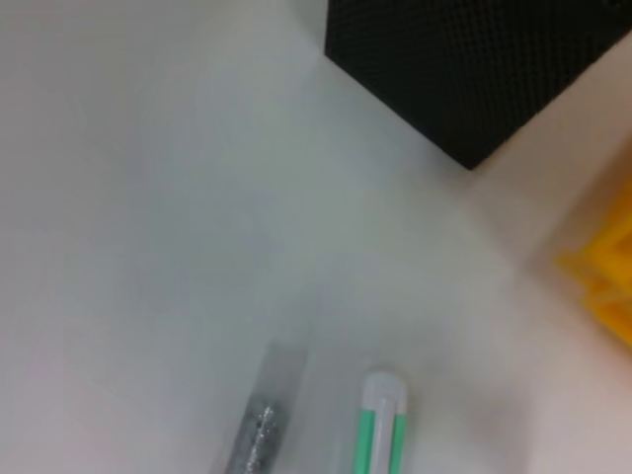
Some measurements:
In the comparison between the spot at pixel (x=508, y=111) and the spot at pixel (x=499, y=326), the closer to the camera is the spot at pixel (x=508, y=111).
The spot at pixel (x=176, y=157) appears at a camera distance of 21.8 cm.
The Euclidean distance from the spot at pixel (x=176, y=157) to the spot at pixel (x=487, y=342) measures 12.9 cm.
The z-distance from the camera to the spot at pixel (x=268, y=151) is 21.9 cm.
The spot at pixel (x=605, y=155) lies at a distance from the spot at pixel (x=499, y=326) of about 7.6 cm.
